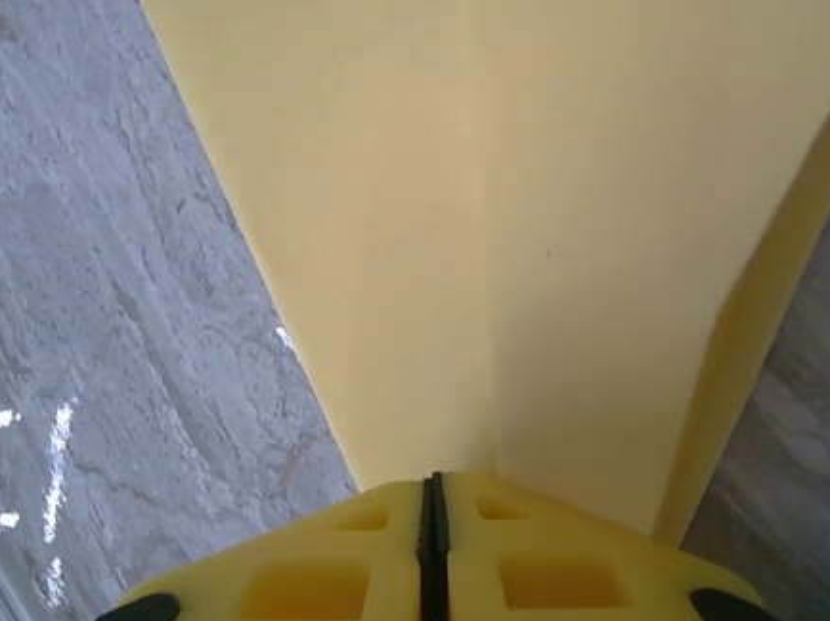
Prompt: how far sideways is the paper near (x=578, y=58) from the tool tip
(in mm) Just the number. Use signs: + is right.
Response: +14

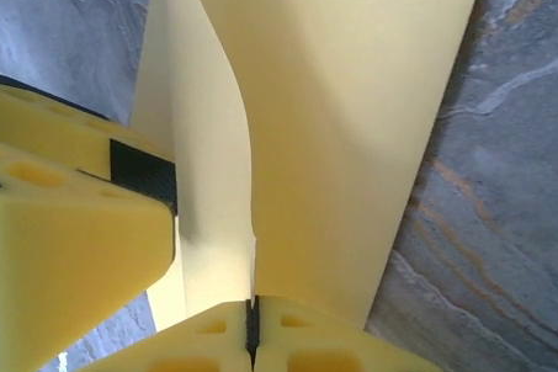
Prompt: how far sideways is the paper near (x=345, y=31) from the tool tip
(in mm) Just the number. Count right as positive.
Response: +18

